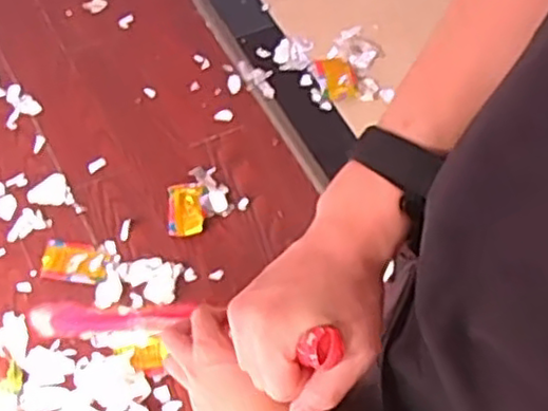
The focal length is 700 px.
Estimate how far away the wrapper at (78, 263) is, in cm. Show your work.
Opposite edges: (41, 259), (106, 267)
Physical size ≈ 14.0 cm
Apparent size = sqrt((106 - 41)^2 + (267 - 259)^2) = 65 px
Depth = focal length * physical size / apparent size = 700 * 14.0 / 65 = 150.8 cm
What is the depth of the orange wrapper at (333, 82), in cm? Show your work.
Opposite edges: (331, 57), (341, 101)
Physical size ≈ 11.3 cm
Apparent size = sqrt((341 - 331)^2 + (101 - 57)^2) = 45 px
Depth = focal length * physical size / apparent size = 700 * 11.3 / 45 = 175.8 cm
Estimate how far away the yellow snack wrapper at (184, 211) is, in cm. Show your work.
Opposite edges: (184, 183), (184, 238)
Physical size ≈ 12.2 cm
Apparent size = 238 - 183 = 55 px
Depth = focal length * physical size / apparent size = 700 * 12.2 / 55 = 155.3 cm
